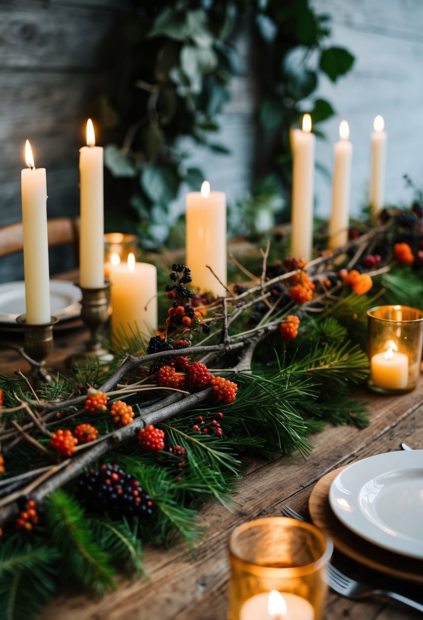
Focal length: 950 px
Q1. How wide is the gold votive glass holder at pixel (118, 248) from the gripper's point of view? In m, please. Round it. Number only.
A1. 0.07

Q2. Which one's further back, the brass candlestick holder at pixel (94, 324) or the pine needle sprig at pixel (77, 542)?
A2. brass candlestick holder

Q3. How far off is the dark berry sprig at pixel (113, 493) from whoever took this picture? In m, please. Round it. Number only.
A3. 0.79

